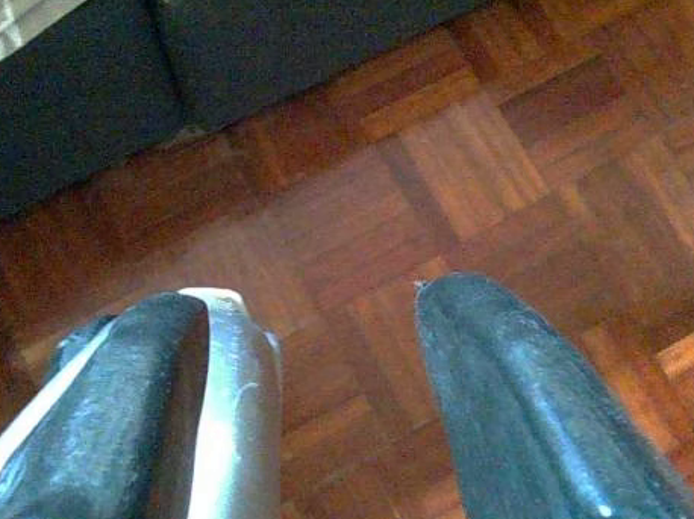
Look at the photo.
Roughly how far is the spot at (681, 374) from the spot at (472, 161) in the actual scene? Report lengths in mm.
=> 322 mm
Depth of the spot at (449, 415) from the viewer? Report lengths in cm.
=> 9.1 cm
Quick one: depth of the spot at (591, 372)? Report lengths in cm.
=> 6.8 cm
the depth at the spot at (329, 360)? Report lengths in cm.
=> 63.1 cm
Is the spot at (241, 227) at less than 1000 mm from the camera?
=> yes
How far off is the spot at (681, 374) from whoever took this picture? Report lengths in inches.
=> 26.8 in
